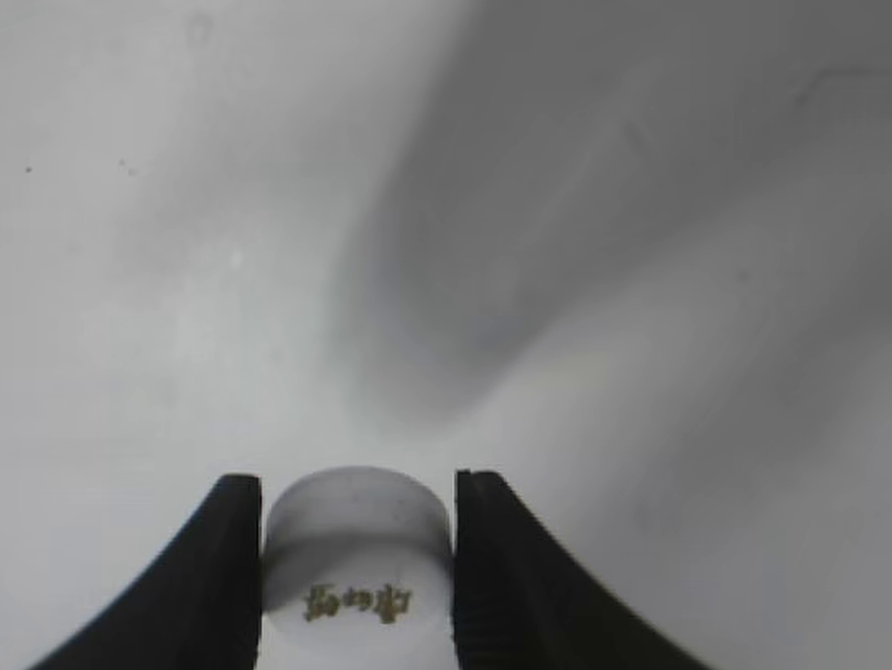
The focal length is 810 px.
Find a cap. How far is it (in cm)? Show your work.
Location: (354, 568)
Edges: (352, 466), (360, 642)
Size in the image = sqrt((360 - 352)^2 + (642 - 466)^2) = 176 px
True size ≈ 2.6 cm
Distance from the camera = focal length * true size / size in the image = 810 * 2.6 / 176 = 12.0 cm
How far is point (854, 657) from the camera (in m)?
0.177
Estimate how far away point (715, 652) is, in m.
0.182
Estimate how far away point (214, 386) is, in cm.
16.4
